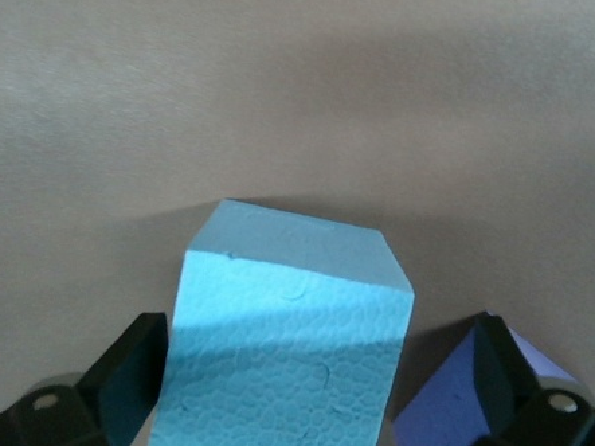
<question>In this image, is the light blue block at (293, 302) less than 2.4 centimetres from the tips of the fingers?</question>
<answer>nope</answer>
